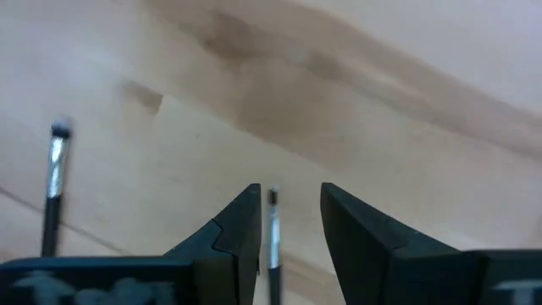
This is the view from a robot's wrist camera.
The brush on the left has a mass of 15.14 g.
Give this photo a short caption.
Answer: Gripper above two slim brushes
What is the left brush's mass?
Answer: The left brush has a mass of 15.14 g.
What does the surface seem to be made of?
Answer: Light-coloured wood
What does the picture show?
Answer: A black two-fingered gripper is over a pale wood-grain surface, with one slim dark-handled brush on the left and another between its fingers.
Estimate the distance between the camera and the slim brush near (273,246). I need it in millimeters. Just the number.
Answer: 134
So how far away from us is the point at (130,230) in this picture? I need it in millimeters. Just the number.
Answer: 143
